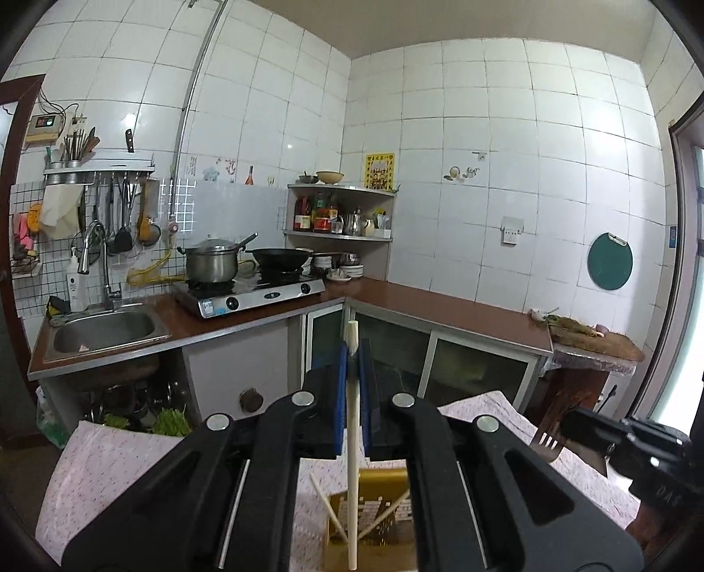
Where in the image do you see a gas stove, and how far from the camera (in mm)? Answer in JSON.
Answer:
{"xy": [251, 295], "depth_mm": 1099}

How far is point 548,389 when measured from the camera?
4.102 ft

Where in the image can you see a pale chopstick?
(352, 462)

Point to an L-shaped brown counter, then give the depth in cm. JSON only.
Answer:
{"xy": [440, 308], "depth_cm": 145.4}

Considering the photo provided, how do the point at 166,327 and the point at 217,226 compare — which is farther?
the point at 217,226

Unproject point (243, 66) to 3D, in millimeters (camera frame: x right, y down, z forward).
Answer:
(-673, -1338, 1204)

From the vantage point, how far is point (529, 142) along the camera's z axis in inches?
50.47

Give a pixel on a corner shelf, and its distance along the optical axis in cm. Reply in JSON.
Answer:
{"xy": [339, 211], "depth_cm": 200.7}

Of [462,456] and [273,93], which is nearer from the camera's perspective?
[462,456]

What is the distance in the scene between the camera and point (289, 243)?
73.95 inches

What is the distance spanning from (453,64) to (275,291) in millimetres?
2012

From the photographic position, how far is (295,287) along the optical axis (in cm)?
130.7

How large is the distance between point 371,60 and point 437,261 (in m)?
1.866

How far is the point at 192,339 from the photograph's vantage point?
81.1cm

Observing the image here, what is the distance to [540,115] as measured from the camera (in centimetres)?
118.8

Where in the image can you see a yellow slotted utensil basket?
[383, 554]

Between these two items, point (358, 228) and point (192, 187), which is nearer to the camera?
point (192, 187)

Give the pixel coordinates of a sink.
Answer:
(106,330)

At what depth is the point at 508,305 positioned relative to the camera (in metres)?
1.514

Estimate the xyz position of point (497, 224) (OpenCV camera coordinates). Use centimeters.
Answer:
(91.4, -35.2, 150.5)

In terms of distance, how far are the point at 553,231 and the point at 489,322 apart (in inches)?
28.81

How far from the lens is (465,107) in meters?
1.481

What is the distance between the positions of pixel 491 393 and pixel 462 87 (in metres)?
1.912
